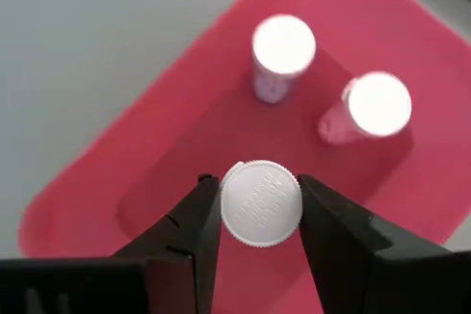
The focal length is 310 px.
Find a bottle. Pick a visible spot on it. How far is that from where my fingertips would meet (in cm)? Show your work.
Where the fingertips would meet: pixel (267, 195), depth ~ 10.9 cm
Bottle: pixel (259, 203), depth ~ 10.5 cm
Ahead = object depth - fingertip depth = 10.5 - 10.9 = -0.4 cm
Right of the fingertips ~ -0.3 cm
Down from the fingertips ~ 0.2 cm
Total distance = sqrt(ahead**2 + right**2 + down**2) = sqrt((-0.4)**2 + (-0.3)**2 + 0.2**2) = 0.5 cm
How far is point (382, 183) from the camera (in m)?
0.19
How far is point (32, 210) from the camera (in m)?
0.19
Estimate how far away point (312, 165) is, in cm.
19.4
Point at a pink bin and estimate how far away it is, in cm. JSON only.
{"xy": [455, 131], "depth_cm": 19.5}
